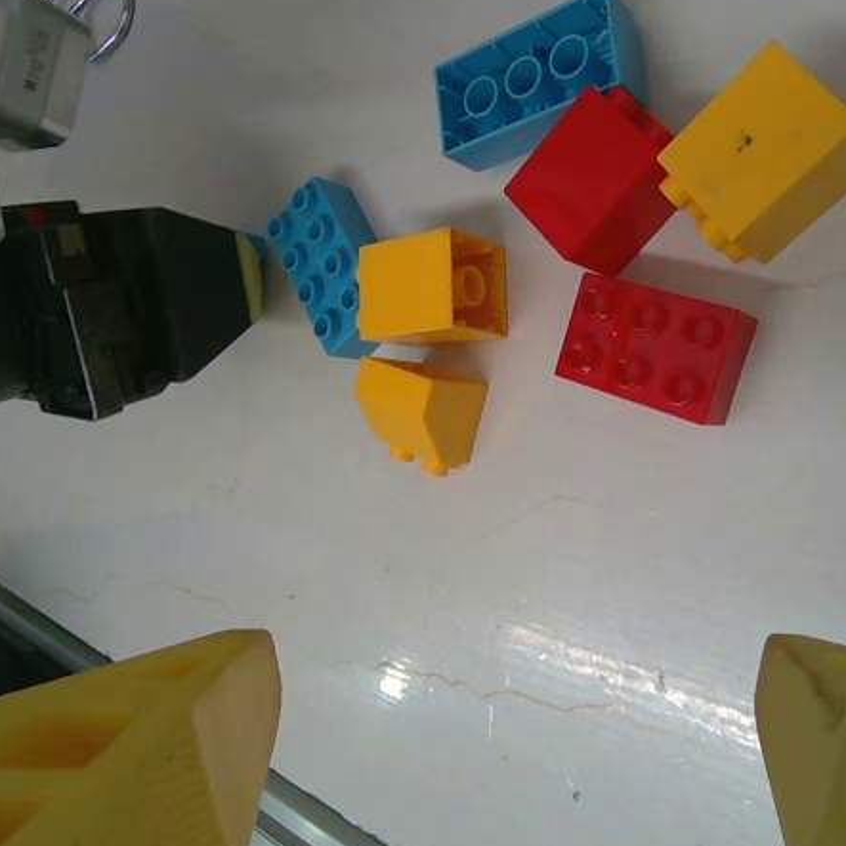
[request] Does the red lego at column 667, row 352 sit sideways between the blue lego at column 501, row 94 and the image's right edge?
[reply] yes
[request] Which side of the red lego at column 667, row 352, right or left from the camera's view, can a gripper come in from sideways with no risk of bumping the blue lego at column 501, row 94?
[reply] right
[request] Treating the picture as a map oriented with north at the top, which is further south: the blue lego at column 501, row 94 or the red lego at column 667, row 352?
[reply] the red lego
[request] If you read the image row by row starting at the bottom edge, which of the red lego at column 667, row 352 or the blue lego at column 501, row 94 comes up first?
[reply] the red lego
